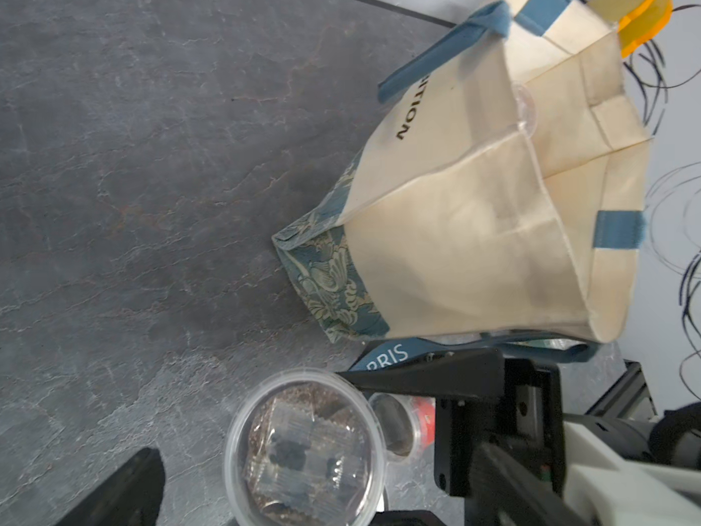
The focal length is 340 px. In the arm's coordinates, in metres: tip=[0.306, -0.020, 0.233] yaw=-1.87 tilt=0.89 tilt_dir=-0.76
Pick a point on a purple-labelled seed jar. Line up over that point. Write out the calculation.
Purple-labelled seed jar: at (304, 465)
Spot straight below the gripper: (253, 438)
Gap right in the image ≈ 0.020 m
Gap up in the image ≈ -0.011 m
Image right, in the arm's axes = (cos(yaw), sin(yaw)) = (cos(-1.87), sin(-1.87)) = (-0.295, -0.956)
Image up, in the arm's axes = (-sin(yaw), cos(yaw)) = (0.956, -0.295)
Move = gap right × image right + gap up × image up = 0.020 × (-0.295, -0.956) + (-0.011) × (0.956, -0.295) = (-0.016, -0.016) m
Goal = tip + move = (0.306, -0.020) + (-0.016, -0.016) = (0.290, -0.036) m
Distance to move = √((-0.016)² + (-0.016)²) = 0.023 m
Lined up to begin with (within 0.02 m)? 0.023 ≥ 0.02, so no
